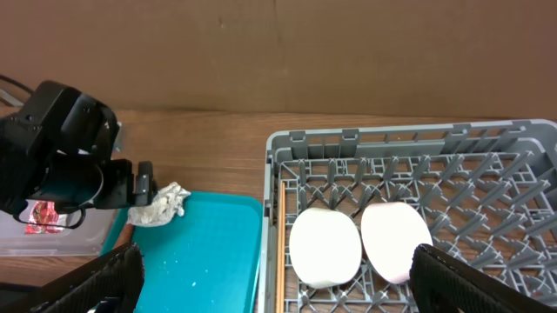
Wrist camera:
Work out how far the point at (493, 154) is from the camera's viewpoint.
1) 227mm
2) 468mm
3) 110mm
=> 2
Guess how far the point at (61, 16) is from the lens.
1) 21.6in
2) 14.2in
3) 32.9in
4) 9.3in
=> 1
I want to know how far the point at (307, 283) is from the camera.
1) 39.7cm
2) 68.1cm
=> 1
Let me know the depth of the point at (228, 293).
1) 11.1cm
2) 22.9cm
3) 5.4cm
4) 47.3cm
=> 4
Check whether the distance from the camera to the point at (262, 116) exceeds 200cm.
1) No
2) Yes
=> 1
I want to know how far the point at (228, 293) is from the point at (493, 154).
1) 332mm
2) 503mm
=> 2
